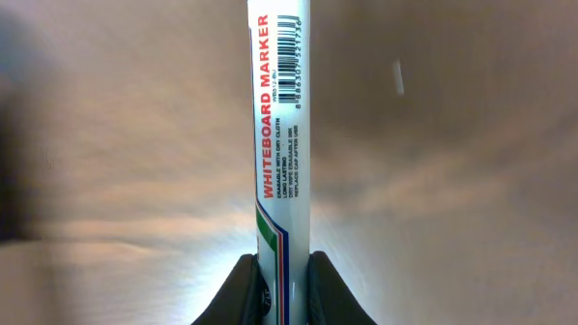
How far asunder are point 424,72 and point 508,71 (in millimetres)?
48

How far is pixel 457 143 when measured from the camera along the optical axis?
0.188m

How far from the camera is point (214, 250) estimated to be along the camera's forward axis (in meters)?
0.203

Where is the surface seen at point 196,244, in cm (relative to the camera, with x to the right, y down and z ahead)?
(-6.0, 5.3, 20.4)

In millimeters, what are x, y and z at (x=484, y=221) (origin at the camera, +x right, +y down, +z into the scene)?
(116, 35, 186)

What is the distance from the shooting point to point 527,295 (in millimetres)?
182

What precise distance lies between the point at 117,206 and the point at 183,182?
0.163 feet

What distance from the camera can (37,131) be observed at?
8.56 inches

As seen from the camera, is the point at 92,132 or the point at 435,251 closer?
the point at 435,251

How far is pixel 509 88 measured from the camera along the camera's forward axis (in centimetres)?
18.5

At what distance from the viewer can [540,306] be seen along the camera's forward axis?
0.596ft

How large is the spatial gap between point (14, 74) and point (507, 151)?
1.088 feet

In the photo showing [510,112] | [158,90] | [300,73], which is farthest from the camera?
[158,90]

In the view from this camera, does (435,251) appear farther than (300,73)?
Yes

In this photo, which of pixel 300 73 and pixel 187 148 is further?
pixel 187 148

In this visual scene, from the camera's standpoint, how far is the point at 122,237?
8.25 inches

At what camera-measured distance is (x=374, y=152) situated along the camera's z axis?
0.193 meters

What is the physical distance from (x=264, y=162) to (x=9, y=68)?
24.9cm

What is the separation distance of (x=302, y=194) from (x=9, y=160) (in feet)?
0.804

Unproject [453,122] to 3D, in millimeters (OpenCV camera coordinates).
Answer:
(99, -24, 188)

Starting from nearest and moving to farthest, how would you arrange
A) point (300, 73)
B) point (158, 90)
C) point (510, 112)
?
point (300, 73) → point (510, 112) → point (158, 90)

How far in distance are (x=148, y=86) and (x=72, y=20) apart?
7.5cm

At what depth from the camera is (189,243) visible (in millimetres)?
205
